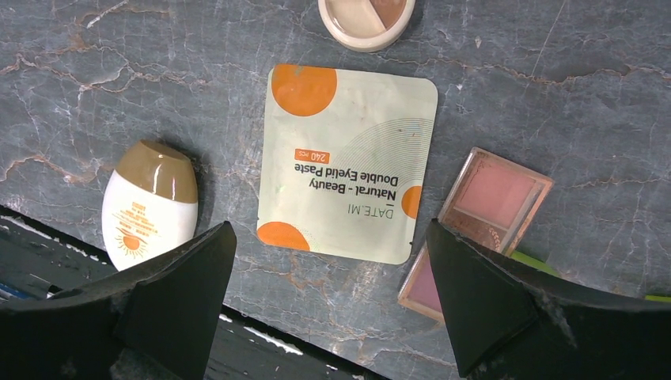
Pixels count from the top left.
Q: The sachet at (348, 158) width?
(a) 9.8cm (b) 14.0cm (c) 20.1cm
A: (a) 9.8cm
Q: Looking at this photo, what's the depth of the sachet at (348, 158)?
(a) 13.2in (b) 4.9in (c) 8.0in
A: (c) 8.0in
